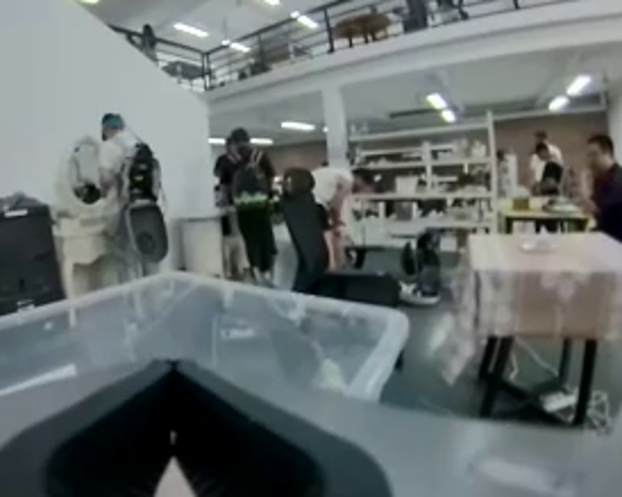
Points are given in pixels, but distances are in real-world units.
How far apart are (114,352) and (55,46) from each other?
119.67 inches

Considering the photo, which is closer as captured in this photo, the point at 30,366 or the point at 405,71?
the point at 30,366

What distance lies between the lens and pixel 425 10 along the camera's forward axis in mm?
4802

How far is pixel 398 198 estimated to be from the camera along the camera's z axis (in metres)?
5.442

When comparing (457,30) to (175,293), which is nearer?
(175,293)

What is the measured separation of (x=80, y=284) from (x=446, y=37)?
5.016m

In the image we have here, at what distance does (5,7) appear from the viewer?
5.023ft

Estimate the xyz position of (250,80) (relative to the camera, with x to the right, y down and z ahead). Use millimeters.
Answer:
(-851, -2785, 5276)

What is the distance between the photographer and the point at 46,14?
1892 millimetres

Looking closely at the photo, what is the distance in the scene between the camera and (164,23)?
661.1 cm

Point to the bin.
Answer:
(119, 321)

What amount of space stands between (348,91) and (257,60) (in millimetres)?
1959

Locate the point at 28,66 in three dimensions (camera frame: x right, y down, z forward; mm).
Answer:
(-2152, -1466, 1825)

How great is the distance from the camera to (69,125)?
7.427 feet

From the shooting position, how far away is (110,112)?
2.663 meters

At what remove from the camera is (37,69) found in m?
1.903

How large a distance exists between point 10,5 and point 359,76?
14.598 ft
